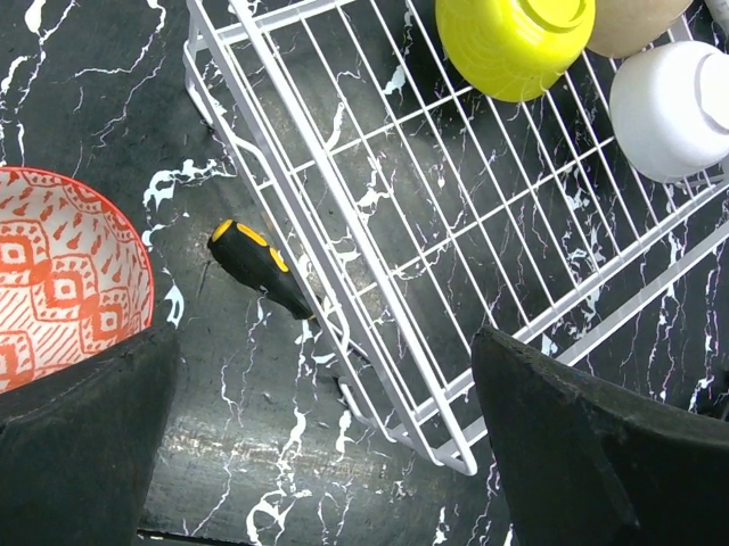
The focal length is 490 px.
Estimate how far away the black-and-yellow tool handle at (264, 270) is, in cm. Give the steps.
Real size ≈ 2.8 cm
Edge pixels: (252, 286), (278, 254)
Size in the image = √((278 - 252)² + (286 - 254)²) = 41 px
Depth = focal length × real size / size in the image = 490 × 2.8 / 41 = 33.5 cm
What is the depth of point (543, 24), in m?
0.303
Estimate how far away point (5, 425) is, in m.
0.073
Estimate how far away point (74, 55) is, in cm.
29.9
